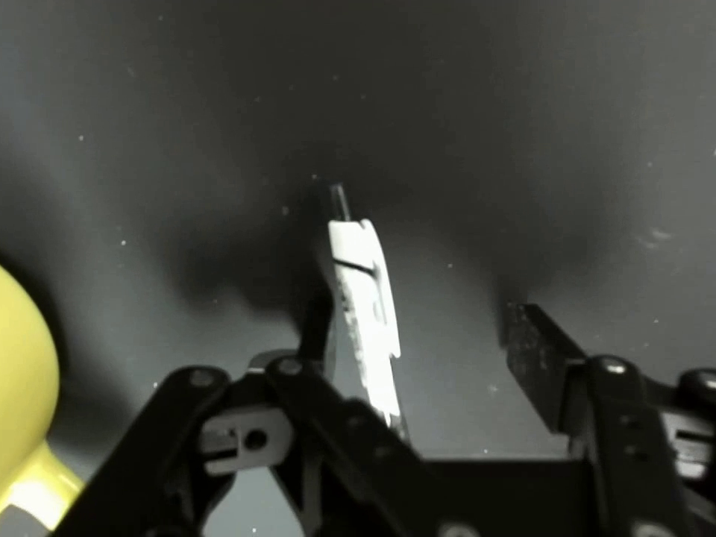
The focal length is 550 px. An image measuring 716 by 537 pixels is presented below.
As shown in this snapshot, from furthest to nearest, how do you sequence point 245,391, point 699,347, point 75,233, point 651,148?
point 699,347
point 651,148
point 75,233
point 245,391

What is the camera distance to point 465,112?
0.153 m

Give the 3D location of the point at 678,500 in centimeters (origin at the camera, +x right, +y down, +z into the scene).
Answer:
(4.4, 3.2, 7.8)

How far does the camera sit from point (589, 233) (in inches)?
6.74

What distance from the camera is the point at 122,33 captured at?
0.132 m

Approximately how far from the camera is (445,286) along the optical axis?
0.554 ft

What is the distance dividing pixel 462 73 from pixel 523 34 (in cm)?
1.9

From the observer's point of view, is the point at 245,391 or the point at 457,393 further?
the point at 457,393

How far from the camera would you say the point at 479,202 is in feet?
0.531

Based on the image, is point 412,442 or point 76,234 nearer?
point 76,234

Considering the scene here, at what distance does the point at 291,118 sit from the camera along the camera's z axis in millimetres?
145

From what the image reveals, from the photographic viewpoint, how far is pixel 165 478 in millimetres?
86

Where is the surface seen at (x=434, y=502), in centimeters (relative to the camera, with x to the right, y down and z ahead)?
(1.0, 3.2, 7.5)

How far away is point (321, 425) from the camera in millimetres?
95

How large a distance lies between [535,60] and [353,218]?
0.214 ft

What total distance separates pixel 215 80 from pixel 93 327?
78 millimetres

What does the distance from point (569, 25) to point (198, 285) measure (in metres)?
0.124

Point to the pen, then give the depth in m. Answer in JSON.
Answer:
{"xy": [367, 312], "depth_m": 0.165}
